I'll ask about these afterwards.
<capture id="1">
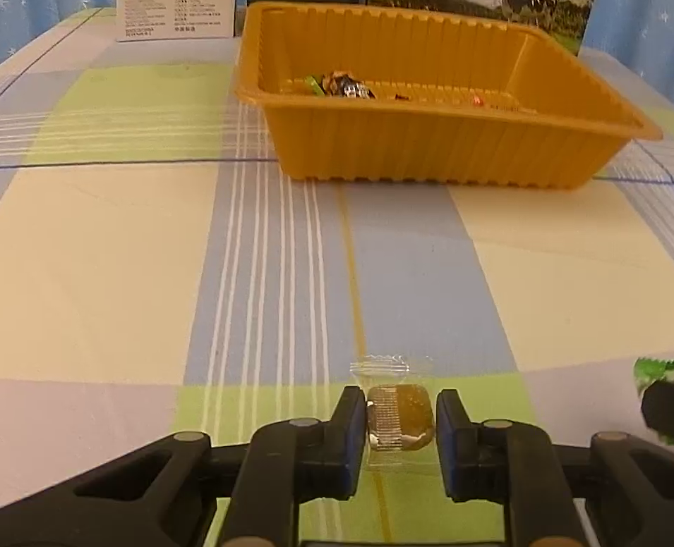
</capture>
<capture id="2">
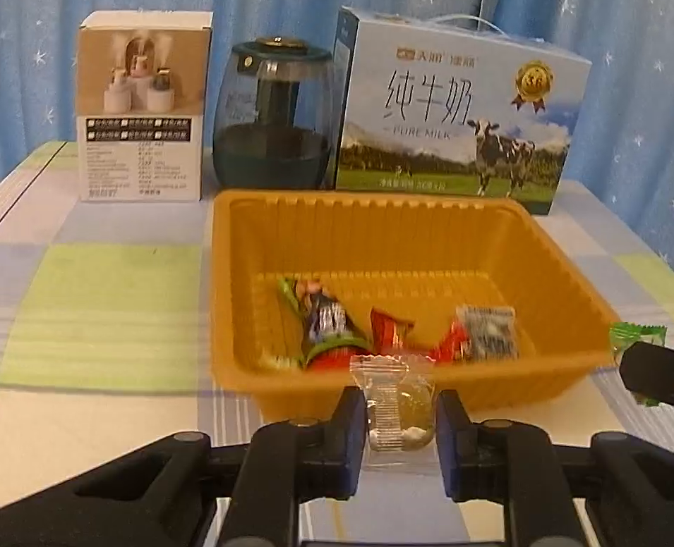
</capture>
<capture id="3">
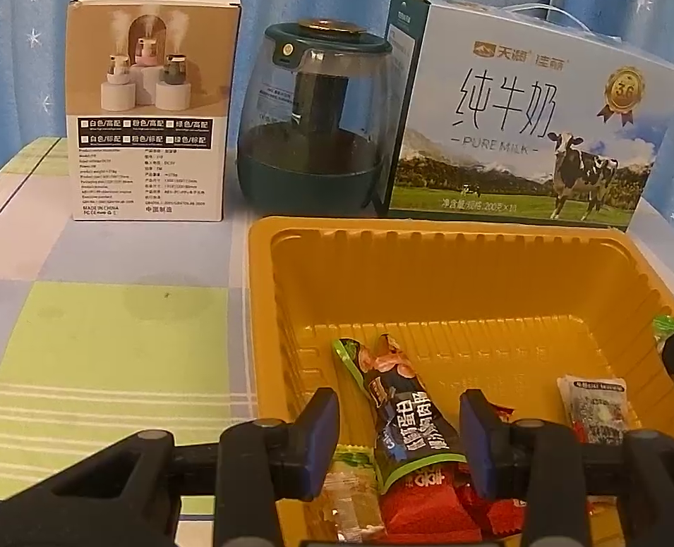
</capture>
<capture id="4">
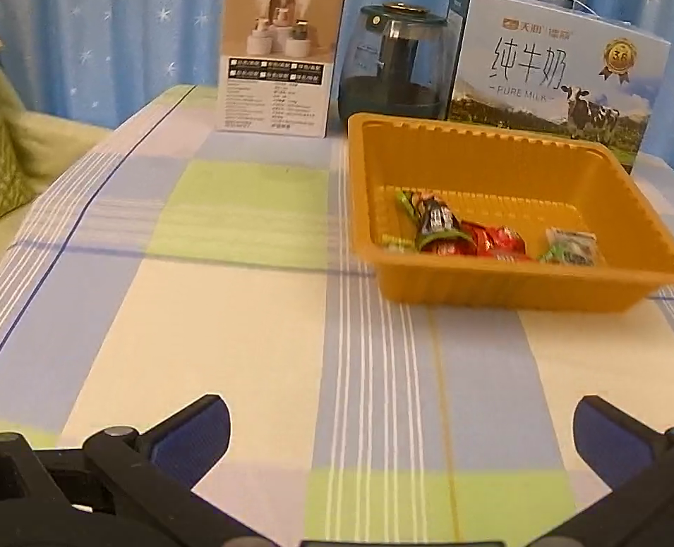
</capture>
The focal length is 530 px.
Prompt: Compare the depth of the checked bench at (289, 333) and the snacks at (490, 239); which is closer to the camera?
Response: checked bench

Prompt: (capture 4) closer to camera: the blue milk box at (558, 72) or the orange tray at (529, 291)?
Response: orange tray

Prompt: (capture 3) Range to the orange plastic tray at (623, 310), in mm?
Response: 337

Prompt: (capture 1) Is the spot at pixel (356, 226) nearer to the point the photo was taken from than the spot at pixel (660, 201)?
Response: Yes

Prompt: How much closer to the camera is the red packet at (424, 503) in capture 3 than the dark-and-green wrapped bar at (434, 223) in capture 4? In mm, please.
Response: 196

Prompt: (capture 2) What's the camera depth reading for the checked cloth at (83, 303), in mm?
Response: 382

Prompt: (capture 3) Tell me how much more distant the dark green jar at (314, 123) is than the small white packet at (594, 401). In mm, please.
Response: 111

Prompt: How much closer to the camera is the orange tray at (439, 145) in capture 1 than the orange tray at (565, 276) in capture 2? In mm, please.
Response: 82

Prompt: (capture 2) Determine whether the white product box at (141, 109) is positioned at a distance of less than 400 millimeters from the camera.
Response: No

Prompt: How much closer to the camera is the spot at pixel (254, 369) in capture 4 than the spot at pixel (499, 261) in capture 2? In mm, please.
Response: 139

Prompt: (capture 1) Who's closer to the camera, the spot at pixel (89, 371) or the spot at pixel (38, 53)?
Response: spot at pixel (89, 371)

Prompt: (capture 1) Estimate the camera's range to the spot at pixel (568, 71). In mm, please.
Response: 384

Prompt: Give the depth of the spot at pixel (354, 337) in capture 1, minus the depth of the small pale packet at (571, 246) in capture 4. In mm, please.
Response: -188

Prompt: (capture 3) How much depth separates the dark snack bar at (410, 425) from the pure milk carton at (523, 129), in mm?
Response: 175

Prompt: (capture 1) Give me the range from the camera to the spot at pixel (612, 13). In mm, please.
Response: 684

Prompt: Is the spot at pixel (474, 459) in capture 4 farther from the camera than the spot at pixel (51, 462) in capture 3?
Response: Yes

